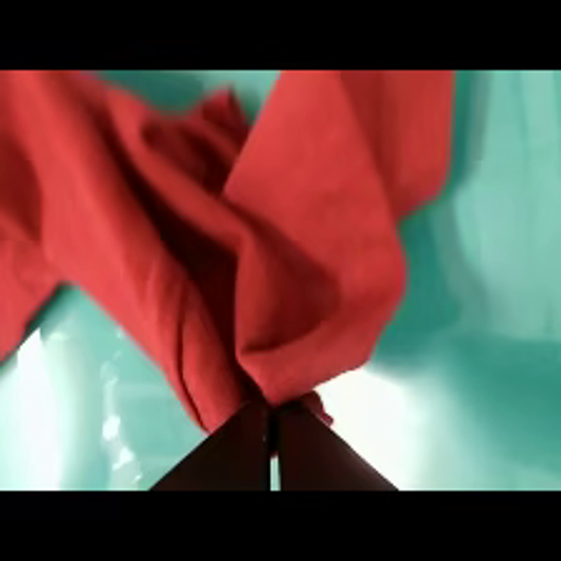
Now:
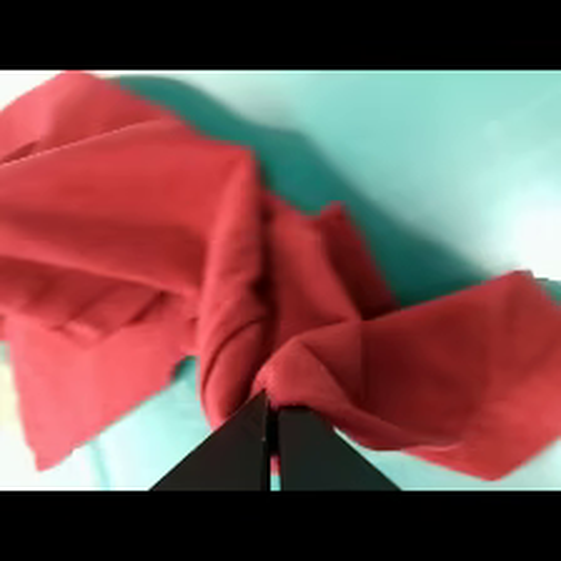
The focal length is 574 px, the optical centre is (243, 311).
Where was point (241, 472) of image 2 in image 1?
on the gripper
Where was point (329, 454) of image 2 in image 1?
on the gripper
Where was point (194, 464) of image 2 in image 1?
on the gripper
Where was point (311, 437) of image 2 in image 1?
on the gripper
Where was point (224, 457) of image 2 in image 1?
on the gripper
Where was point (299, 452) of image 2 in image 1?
on the gripper
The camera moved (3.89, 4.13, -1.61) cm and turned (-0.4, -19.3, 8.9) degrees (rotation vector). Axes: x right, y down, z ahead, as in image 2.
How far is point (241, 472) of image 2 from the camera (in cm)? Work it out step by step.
Same point in image 1: it moves with the camera, so can't triangulate
Estimated depth ≈ 11.4 cm
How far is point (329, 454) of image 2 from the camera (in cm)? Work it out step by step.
Same point in image 1: it moves with the camera, so can't triangulate
Estimated depth ≈ 11.8 cm
